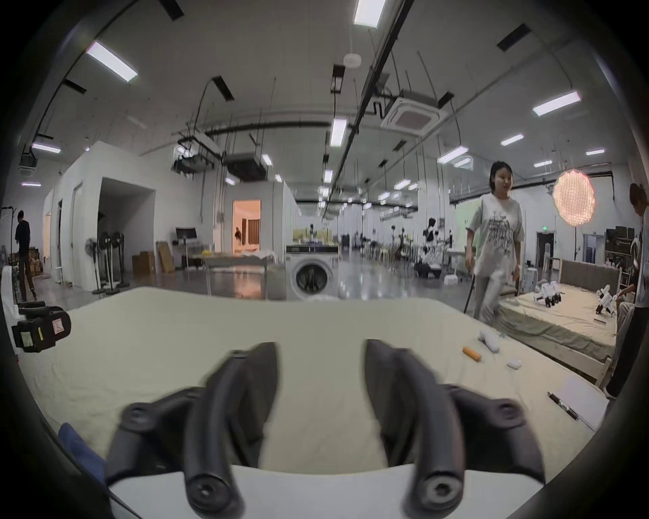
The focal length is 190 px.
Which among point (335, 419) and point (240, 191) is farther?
point (240, 191)

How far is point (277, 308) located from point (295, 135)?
795.8 cm

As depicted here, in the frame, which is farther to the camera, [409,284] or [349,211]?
[349,211]

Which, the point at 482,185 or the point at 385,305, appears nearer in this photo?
the point at 385,305

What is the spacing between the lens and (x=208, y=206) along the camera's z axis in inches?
227.41

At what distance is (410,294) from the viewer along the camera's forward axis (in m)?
3.12

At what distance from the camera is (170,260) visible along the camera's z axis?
4.41 meters

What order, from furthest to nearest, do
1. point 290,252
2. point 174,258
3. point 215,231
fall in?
point 215,231, point 174,258, point 290,252

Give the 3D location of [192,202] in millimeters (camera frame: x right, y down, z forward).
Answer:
(-4613, -2016, 5465)

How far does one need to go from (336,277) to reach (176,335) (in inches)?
68.39

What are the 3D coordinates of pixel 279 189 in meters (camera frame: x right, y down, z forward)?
(-1.693, -2.620, 6.678)

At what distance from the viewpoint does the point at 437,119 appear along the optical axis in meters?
2.55

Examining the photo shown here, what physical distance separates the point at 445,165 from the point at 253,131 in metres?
7.66

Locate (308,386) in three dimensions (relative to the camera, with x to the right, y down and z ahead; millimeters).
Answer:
(-38, 289, 380)

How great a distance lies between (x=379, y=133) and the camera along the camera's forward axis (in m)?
6.33

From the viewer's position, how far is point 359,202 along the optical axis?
791.5cm

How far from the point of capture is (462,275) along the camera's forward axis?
4.71 m

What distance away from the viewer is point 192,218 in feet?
18.22

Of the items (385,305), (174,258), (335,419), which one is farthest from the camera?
(174,258)

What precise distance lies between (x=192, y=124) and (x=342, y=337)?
23.378 feet

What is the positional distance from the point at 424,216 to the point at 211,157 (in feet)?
26.42

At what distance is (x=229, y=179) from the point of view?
6.37 metres

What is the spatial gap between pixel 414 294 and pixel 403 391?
348.2 centimetres
